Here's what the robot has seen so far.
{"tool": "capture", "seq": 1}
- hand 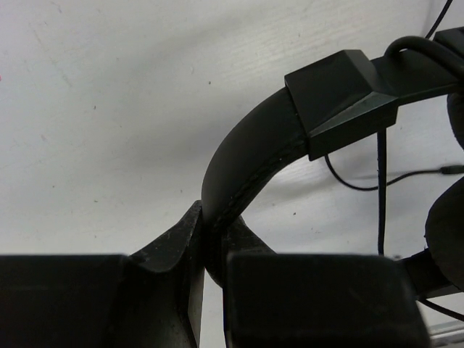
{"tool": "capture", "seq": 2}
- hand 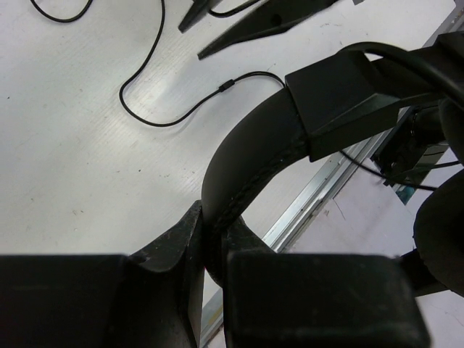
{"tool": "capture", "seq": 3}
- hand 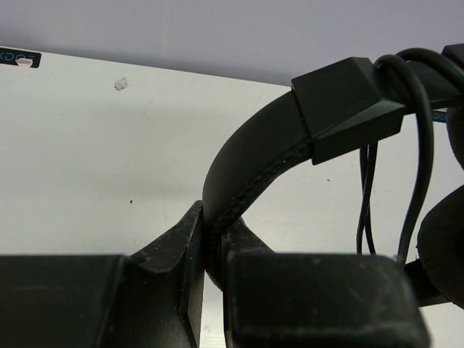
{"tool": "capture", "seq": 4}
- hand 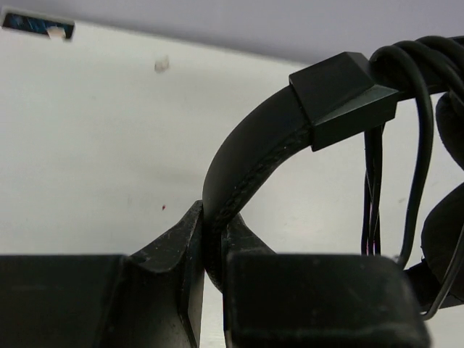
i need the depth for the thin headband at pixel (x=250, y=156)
About 3.7in from the camera.
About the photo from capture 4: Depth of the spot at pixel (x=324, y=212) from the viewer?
18.2in, roughly.
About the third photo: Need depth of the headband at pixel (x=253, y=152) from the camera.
3.7in from the camera.
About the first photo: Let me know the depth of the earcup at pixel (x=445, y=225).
That's 6.1in.
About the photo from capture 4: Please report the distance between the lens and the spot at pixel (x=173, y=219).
Around 17.1in.
